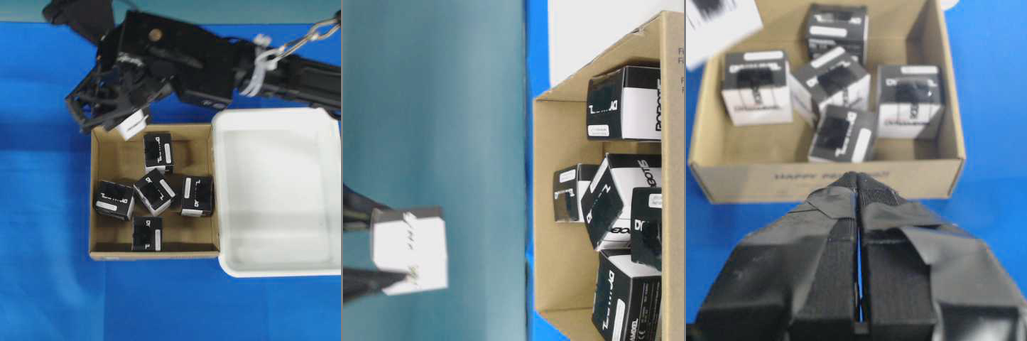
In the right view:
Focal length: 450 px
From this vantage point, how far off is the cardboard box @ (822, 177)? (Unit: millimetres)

Roughly 361 millimetres

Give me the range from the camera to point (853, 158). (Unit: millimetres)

Roughly 366 millimetres

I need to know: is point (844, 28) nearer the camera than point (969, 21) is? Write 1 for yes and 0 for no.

1

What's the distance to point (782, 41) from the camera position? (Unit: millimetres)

Roughly 483 millimetres

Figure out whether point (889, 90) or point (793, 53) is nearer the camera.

Point (889, 90)

